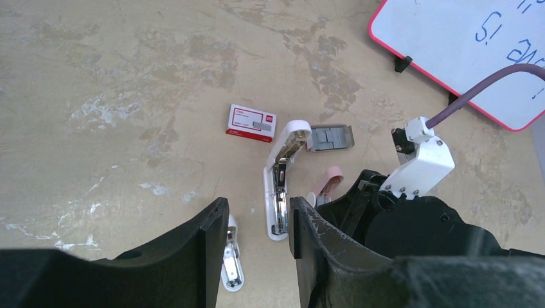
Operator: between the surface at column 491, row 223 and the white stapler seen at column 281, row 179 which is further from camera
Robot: The surface at column 491, row 223 is deeper.
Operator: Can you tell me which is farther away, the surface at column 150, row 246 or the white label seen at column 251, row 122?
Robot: The white label seen at column 251, row 122, it's more distant.
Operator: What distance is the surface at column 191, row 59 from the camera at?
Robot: Maybe 40.0 cm.
